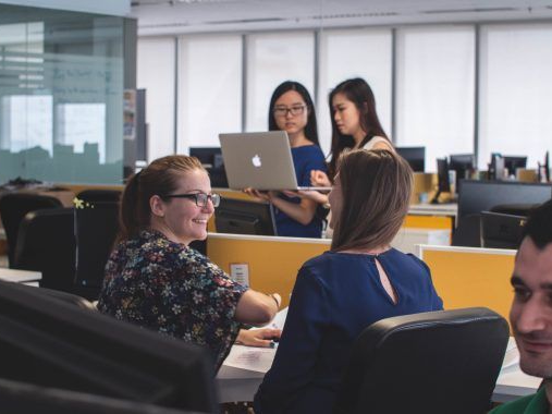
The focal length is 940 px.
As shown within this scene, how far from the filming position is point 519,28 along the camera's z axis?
11849 millimetres

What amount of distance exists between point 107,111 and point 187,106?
207 inches

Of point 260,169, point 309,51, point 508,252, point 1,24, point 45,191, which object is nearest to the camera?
point 508,252

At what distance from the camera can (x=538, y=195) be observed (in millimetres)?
4412

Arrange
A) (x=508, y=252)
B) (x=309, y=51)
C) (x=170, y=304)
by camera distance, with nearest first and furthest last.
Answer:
(x=170, y=304), (x=508, y=252), (x=309, y=51)

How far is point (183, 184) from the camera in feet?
8.42

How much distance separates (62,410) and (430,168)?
1246 cm

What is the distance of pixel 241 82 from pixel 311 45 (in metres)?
1.17

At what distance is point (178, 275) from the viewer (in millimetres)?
2294

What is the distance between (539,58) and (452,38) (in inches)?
44.8

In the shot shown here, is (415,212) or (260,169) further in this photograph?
(415,212)

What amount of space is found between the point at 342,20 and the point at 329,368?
10.2 metres

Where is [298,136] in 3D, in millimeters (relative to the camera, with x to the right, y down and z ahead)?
(102, -312, 4159)

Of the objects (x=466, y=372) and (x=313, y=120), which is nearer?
(x=466, y=372)

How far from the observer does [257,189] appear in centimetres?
411

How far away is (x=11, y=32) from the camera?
7661 mm

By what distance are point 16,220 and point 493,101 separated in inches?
317

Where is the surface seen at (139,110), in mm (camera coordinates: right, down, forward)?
(-1634, -1157, 11261)

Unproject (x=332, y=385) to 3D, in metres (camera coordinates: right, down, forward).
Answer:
(0.13, 0.40, 2.11)

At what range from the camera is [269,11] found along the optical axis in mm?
11314

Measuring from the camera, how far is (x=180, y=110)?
1363 centimetres

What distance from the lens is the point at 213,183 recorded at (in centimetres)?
707

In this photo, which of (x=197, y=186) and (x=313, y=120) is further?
(x=313, y=120)
